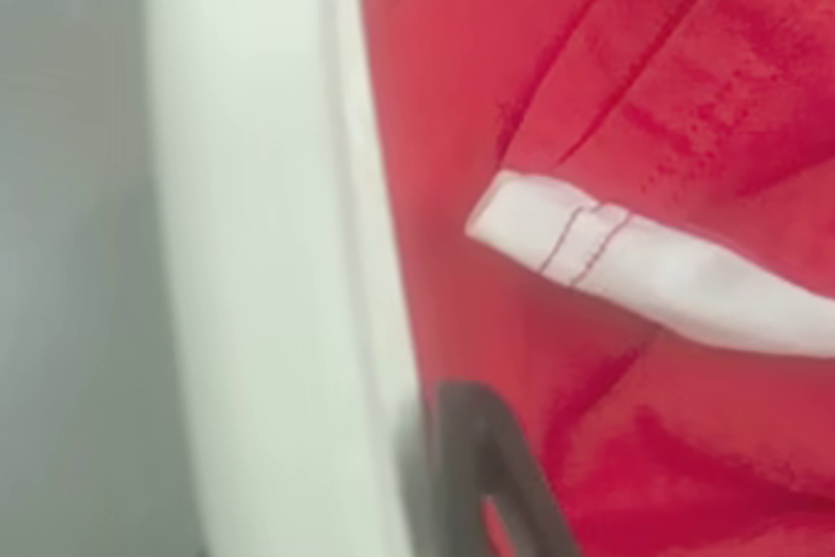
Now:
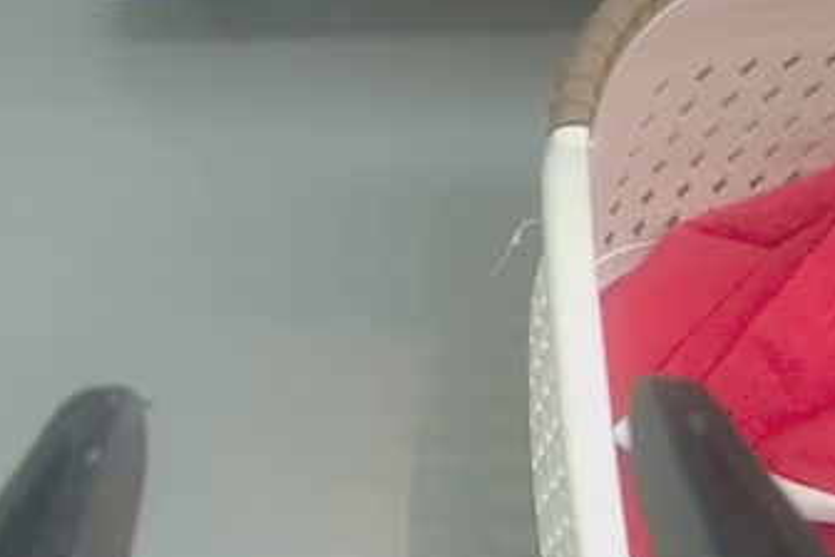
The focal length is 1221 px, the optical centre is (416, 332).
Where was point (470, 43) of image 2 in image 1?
out of view
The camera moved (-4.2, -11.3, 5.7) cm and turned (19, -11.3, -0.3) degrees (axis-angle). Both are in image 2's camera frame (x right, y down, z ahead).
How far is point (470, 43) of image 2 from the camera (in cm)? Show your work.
Match in image 1: out of view, so can't triangulate
Estimated depth ~ 44.7 cm
